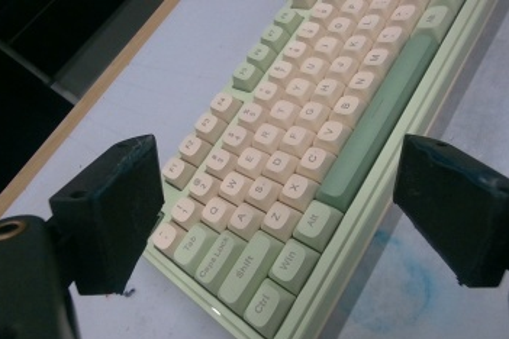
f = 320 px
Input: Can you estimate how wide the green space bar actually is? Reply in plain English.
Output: It measures about 17 millimetres.
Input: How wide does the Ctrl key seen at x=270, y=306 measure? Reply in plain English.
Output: Best guess: 17 millimetres.
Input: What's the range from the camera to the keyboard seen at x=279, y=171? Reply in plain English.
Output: Approximately 179 millimetres.
